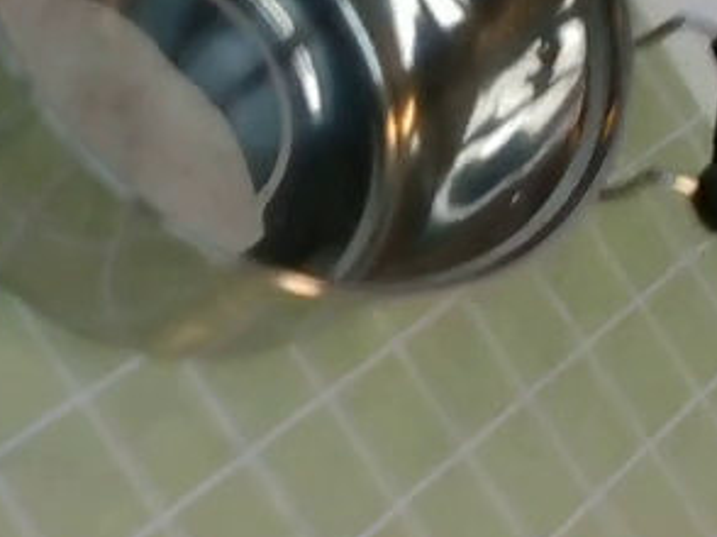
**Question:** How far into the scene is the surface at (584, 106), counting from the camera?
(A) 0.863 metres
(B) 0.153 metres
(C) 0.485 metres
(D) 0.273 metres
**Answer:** C

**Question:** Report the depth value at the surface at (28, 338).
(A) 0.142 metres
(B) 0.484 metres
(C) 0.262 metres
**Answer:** B

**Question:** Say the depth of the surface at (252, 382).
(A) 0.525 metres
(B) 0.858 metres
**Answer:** A

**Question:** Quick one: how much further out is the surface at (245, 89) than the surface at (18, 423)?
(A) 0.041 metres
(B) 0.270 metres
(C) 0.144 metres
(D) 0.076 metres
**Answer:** D

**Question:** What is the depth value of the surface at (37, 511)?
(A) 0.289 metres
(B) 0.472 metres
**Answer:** B

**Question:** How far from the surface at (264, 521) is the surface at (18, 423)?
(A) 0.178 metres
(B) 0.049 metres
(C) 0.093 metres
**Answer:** C

